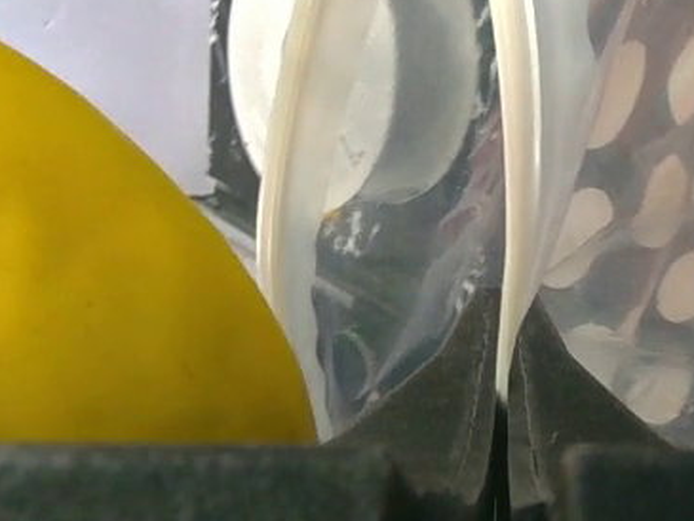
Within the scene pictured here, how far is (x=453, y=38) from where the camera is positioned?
507mm

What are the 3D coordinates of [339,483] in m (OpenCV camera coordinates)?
(0.000, 0.009, 0.036)

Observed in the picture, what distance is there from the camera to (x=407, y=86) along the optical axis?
52.9 centimetres

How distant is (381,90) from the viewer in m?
0.48

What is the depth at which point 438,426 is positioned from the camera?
0.284 feet

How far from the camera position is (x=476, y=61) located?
1.658 feet

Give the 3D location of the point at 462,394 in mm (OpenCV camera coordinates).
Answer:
(14, 15, 95)

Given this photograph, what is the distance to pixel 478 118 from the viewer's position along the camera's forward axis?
0.52 meters

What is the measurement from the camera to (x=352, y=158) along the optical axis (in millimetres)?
517

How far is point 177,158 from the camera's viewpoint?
851mm

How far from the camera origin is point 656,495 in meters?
0.03
